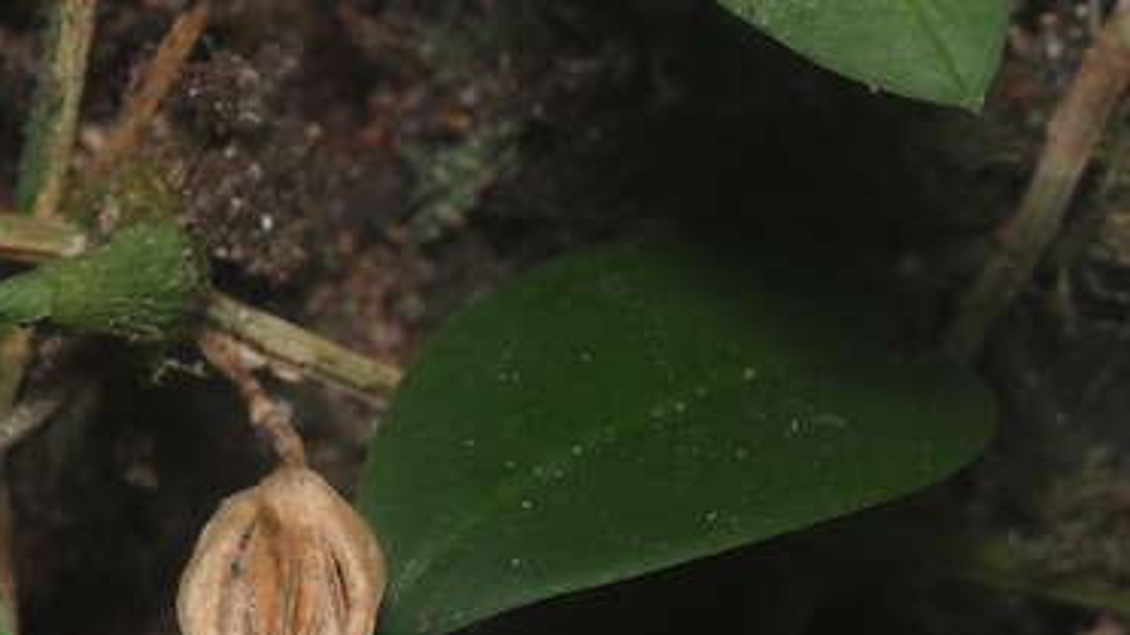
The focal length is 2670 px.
In this image, the depth of the green leaf at [642, 432] is roughly 11 cm.
The depth of the tan dried capsule at [277, 624] is 11 cm.
From where the picture was taken, the surface at [849, 442] is about 11 cm away.
The distance between the lens and the surface at [1055, 308] is 14 cm.
Looking through the camera, the surface at [794, 265] is about 13 cm away.
The range from the camera to the surface at [493, 22] is 14 cm.
